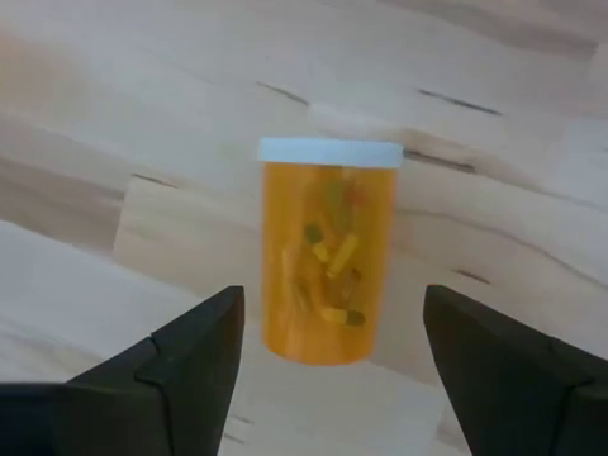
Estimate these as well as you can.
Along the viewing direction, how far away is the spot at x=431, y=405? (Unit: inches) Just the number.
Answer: 6.2
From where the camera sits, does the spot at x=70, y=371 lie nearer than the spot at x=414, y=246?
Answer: no
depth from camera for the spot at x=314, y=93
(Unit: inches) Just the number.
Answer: 5.9
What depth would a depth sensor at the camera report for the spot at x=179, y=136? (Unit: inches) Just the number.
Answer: 6.3
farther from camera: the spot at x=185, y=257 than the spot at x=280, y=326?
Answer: yes
